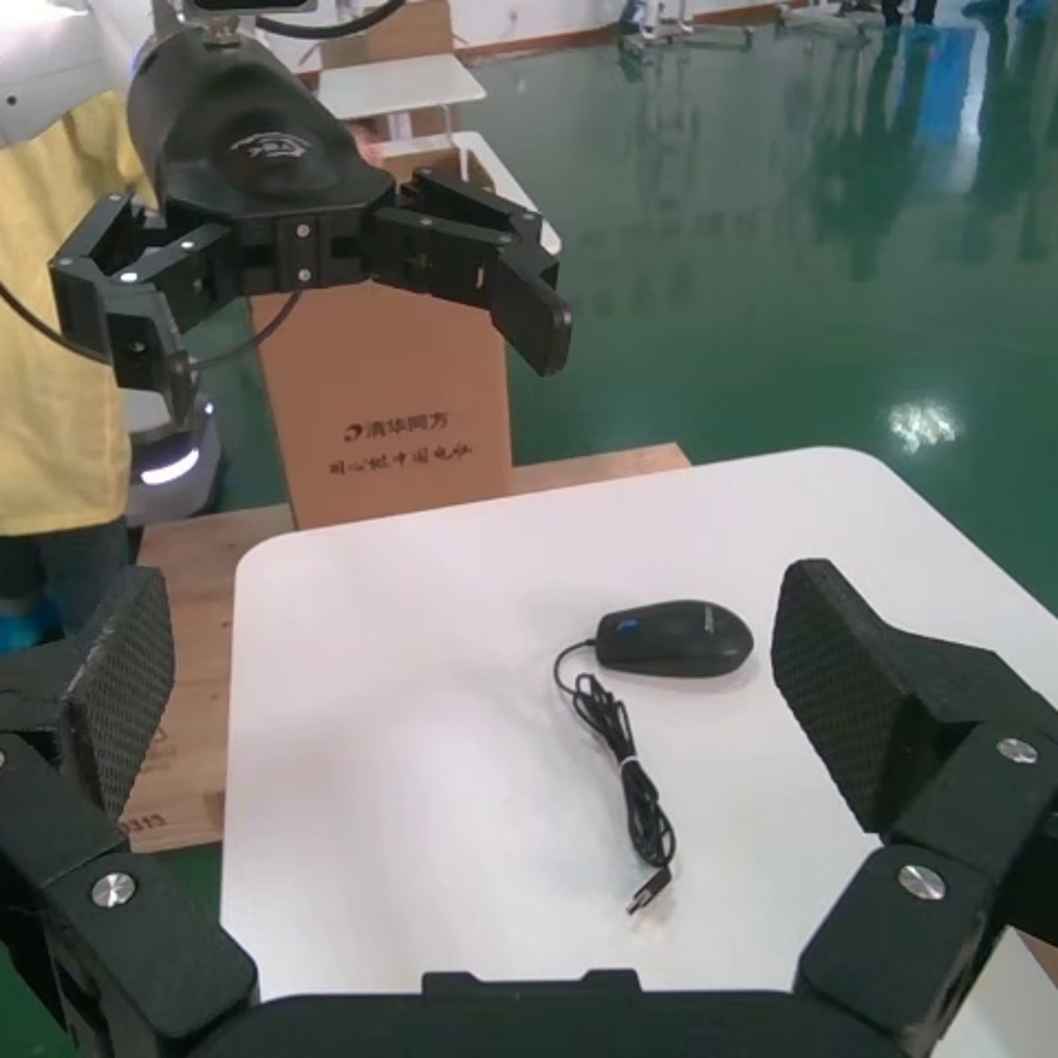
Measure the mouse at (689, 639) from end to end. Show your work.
Physical size ≈ 10.2 cm
Opposite edges: (596, 639), (752, 639)
Apparent size = 752 − 596 = 156 px
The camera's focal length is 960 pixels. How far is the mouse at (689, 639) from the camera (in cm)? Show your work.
Depth = focal length × physical size ÷ apparent size = 960 × 10.2 ÷ 156 = 62.8 cm
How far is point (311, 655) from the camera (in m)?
0.685
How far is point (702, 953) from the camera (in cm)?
47.5
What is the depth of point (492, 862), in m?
0.528
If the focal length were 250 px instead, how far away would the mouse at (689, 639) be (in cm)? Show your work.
Depth = focal length × physical size ÷ apparent size = 250 × 10.2 ÷ 156 = 16.3 cm
